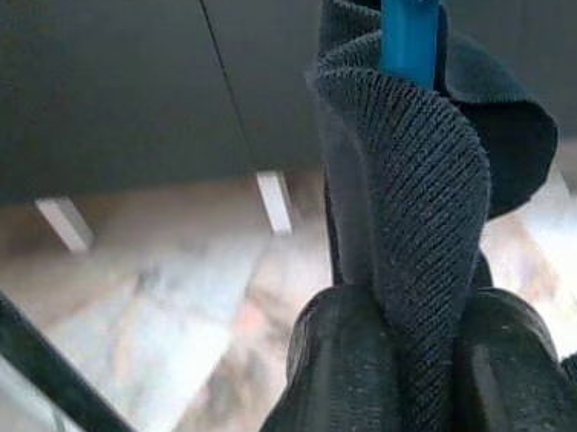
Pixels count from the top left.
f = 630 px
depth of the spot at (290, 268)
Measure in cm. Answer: 106.0 cm
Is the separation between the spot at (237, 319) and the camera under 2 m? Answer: yes
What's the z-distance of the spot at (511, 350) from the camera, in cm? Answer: 6.7 cm
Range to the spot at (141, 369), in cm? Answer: 97.3 cm
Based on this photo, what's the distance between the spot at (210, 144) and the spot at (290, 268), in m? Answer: 0.271 m
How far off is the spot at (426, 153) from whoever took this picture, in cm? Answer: 7.3 cm
